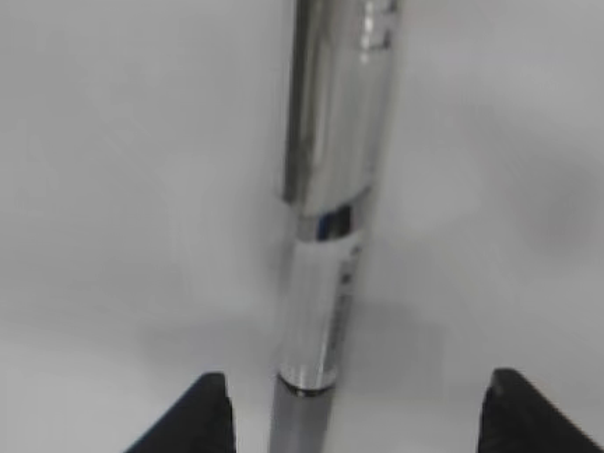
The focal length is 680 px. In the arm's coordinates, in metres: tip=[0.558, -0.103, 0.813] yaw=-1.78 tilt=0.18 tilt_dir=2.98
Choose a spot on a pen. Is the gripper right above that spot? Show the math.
Pen: at (323, 259)
Going straight down, the gripper lands at: (352, 330)
Error right in the picture: about -0.005 m
Error up in the picture: about 0.016 m
Picture right, in the arm's axes = (cos(yaw), sin(yaw)) = (cos(-1.78), sin(-1.78)) = (-0.208, -0.978)
Picture up, in the arm's axes = (-sin(yaw), cos(yaw)) = (0.978, -0.208)
Move = error right * picture right + error up * picture up = -0.005 * (-0.208, -0.978) + 0.016 * (0.978, -0.208) = (0.017, 0.002) m
New position = tip + move = (0.558, -0.103) + (0.017, 0.002) = (0.575, -0.101) m
Distance to move = sqrt(0.017^2 + 0.002^2) = 0.017 m
Lined up (within 0.02 m)? 0.017 < 0.02, so yes
